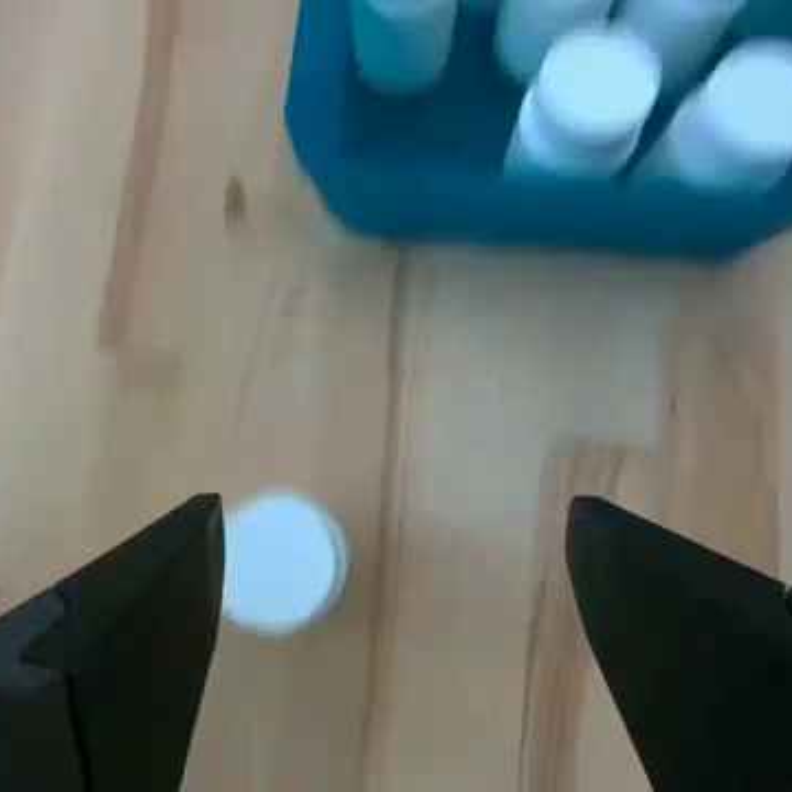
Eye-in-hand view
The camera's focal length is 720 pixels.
Turn the image a quarter turn anticlockwise: which of the cap at (287,542) or the bottle at (588,100) is then nearer the left-hand edge?
[A] the bottle
[B] the cap
A
For a viewer looking at a mirror reflection of this photo, which item sits on the left-hand side, the cap at (287,542) or the bottle at (588,100)?
[A] the bottle
[B] the cap
A
Is pulling the cap at (287,542) to the right in the photo a way to move it away from the bottle at (588,100)?
[A] no
[B] yes
A
